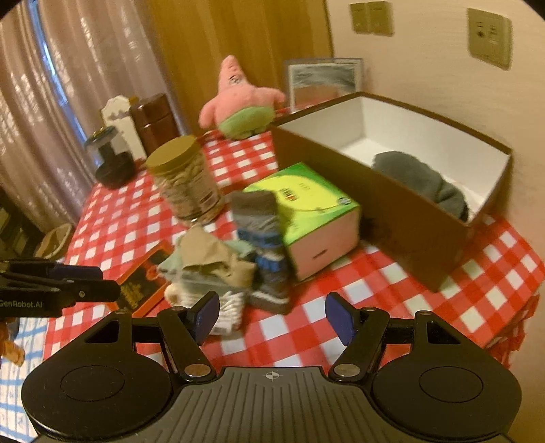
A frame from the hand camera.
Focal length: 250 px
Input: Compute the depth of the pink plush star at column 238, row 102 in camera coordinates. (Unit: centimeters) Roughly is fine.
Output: 57 cm.
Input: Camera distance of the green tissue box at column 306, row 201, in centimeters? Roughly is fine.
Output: It's roughly 29 cm from the lens.
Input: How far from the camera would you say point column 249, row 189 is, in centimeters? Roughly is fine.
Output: About 34 cm.
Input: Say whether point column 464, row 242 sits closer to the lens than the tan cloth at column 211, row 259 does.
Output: Yep.
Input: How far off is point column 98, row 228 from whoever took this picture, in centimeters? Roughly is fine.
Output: 50 cm from the camera.
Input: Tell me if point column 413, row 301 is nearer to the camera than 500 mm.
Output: Yep.
